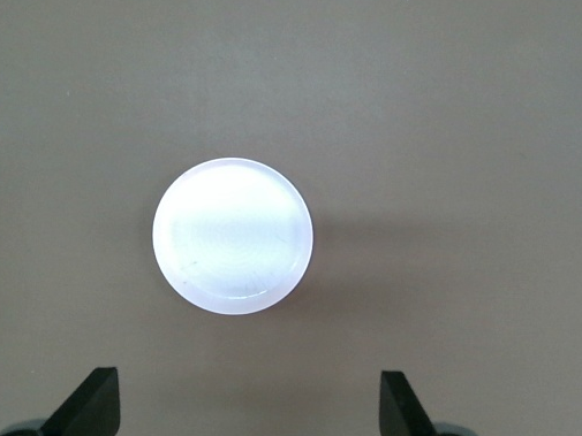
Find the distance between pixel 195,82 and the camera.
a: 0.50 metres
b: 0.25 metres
a
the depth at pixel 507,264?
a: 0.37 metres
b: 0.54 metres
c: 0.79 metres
b
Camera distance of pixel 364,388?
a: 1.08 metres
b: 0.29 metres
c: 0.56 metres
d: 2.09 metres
c
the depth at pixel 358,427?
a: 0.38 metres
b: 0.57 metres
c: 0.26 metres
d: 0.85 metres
b
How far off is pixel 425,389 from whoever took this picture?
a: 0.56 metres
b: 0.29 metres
a
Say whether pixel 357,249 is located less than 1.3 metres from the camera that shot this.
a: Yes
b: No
a
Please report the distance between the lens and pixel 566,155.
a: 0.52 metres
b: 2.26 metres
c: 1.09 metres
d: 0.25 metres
a
